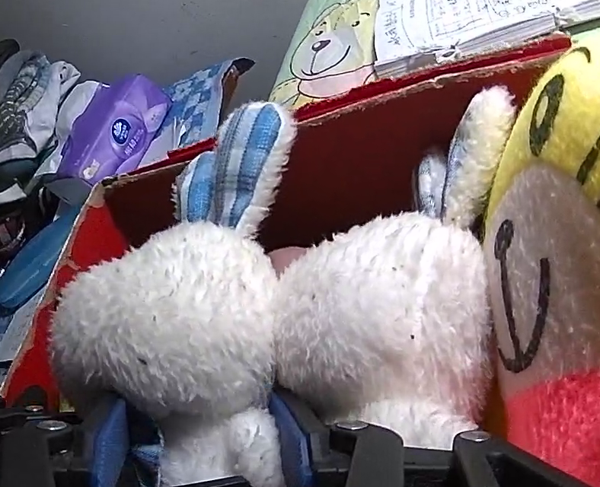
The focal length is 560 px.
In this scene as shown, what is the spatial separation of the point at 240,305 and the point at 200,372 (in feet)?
0.066

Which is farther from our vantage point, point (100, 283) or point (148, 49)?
point (148, 49)

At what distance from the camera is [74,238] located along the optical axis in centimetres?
27.6

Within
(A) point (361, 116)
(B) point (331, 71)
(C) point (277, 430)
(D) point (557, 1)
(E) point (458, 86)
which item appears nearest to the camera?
(C) point (277, 430)

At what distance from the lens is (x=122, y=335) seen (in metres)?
0.139

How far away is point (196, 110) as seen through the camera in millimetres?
625

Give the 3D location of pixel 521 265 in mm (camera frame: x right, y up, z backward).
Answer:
(55, -5, -133)

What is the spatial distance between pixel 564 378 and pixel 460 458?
0.046 m

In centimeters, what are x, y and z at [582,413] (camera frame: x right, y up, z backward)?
(6.3, -3.6, -11.0)

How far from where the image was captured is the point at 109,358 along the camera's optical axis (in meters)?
0.139

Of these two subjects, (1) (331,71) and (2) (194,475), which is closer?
(2) (194,475)

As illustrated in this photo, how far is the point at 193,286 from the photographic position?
0.142 m

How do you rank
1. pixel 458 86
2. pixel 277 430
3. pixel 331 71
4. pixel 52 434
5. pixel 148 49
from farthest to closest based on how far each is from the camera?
pixel 148 49, pixel 331 71, pixel 458 86, pixel 277 430, pixel 52 434

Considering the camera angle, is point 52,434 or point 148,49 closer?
point 52,434

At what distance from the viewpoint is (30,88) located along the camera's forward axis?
677 millimetres

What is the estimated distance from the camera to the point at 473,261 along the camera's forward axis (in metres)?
0.151

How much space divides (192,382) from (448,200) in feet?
0.303

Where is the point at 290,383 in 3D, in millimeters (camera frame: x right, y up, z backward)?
(-2, -37, -148)

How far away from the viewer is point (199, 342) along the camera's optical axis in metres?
0.143

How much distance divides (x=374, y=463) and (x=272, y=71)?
2.407ft

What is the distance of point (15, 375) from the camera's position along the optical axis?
23.6cm

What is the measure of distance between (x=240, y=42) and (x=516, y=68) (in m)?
0.616

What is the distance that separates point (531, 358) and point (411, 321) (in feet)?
0.106
